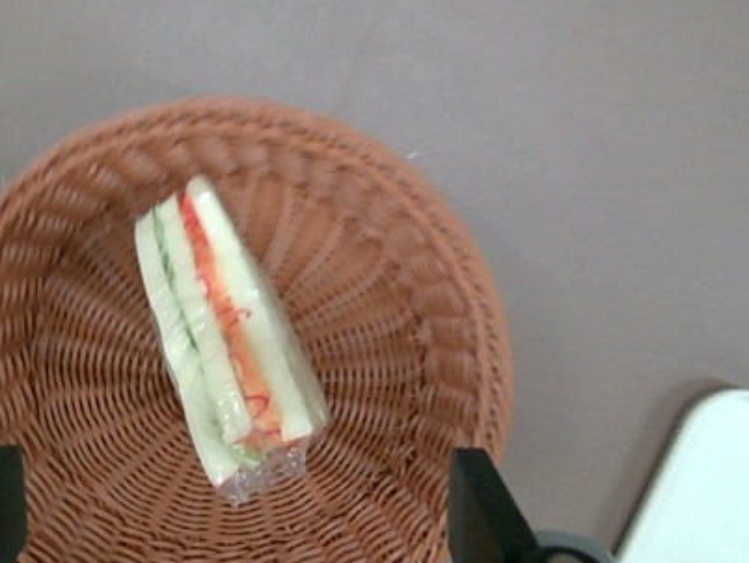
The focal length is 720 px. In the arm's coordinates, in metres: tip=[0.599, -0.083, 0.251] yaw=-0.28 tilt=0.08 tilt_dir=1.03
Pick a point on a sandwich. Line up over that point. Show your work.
Sandwich: pixel (226, 340)
Going straight down, the gripper lands at: (258, 319)
Gap right in the picture ≈ -0.013 m
Gap up in the picture ≈ -0.008 m
Picture right, in the arm's axes = (cos(yaw), sin(yaw)) = (cos(-0.28), sin(-0.28)) = (0.961, -0.276)
Picture up, in the arm's axes = (-sin(yaw), cos(yaw)) = (0.276, 0.961)
Move = gap right × picture right + gap up × picture up = -0.013 × (0.961, -0.276) + (-0.008) × (0.276, 0.961) = (-0.015, -0.004) m
Target = tip + move = (0.599, -0.083) + (-0.015, -0.004) = (0.584, -0.087) m
Length of the move = √((-0.015)² + (-0.004)²) = 0.016 m
Lined up to begin with (within 0.02 m)? 0.016 < 0.02, so yes
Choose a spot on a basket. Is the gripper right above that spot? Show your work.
Basket: pixel (68, 330)
Going straight down, the gripper lands at: (258, 319)
Gap right in the picture ≈ -0.107 m
Gap up in the picture ≈ -0.022 m
Picture right, in the arm's axes = (cos(yaw), sin(yaw)) = (cos(-0.28), sin(-0.28)) = (0.961, -0.276)
Picture up, in the arm's axes = (-sin(yaw), cos(yaw)) = (0.276, 0.961)
Move = gap right × picture right + gap up × picture up = -0.107 × (0.961, -0.276) + (-0.022) × (0.276, 0.961) = (-0.109, 0.008) m
Target = tip + move = (0.599, -0.083) + (-0.109, 0.008) = (0.490, -0.075) m
Length of the move = √((-0.109)² + 0.008²) = 0.109 m
Lined up (within 0.02 m)? 0.109 ≥ 0.02, so no
